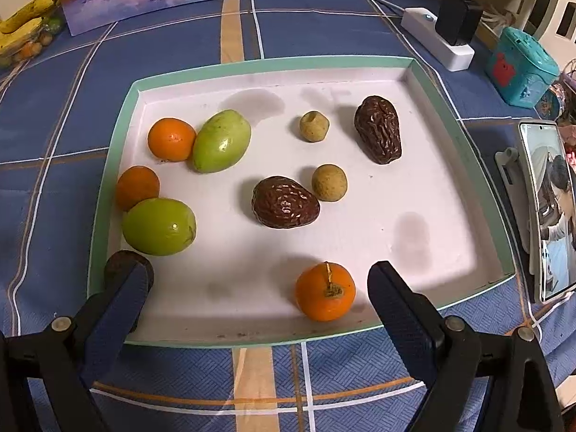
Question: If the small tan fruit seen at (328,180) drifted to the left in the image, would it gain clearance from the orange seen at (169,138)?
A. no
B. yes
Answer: A

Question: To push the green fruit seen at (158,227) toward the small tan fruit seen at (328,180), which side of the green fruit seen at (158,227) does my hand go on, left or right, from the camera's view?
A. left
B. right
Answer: A

